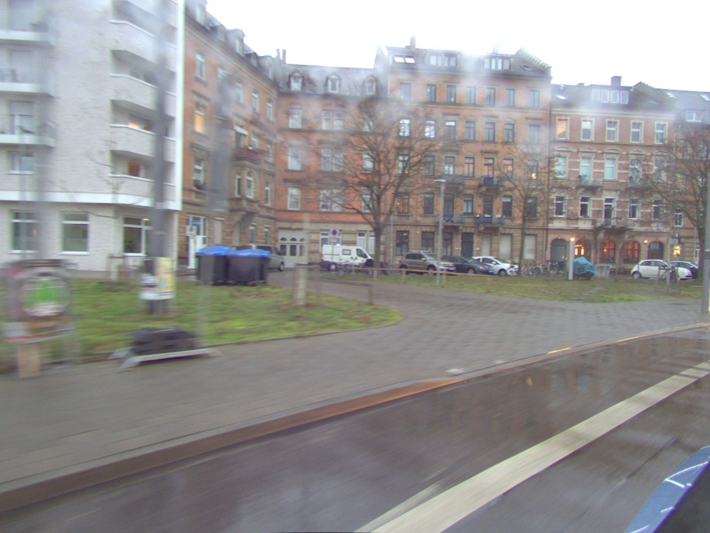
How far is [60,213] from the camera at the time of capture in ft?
80.7

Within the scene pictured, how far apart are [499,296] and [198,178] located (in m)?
23.3

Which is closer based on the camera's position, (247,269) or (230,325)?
(230,325)

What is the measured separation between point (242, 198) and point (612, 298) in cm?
2519

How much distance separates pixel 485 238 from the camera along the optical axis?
43649 millimetres

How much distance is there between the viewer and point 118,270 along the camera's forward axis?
15.0m

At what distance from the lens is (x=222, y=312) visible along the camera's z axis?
1004cm

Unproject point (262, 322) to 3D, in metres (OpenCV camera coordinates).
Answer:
(-1.86, 1.08, 8.68)

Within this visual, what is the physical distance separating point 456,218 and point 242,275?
2939 cm

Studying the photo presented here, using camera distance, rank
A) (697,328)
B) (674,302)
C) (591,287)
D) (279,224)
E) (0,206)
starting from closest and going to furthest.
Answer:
(697,328), (674,302), (591,287), (0,206), (279,224)

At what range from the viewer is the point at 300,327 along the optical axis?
28.3ft

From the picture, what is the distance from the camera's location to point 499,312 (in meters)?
11.7

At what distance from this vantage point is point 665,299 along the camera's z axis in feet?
57.1

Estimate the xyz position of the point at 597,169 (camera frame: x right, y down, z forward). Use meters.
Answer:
(23.67, -9.11, 44.84)

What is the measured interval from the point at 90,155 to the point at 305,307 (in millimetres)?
20626

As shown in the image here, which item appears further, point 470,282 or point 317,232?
point 317,232

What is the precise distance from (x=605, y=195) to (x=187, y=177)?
39.2m

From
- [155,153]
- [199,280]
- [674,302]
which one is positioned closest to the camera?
[155,153]

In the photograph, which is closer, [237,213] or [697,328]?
[697,328]

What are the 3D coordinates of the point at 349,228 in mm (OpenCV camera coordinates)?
(-648, -3469, 41482)

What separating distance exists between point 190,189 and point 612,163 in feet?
132

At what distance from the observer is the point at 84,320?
821 centimetres

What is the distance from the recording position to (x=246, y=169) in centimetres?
3331
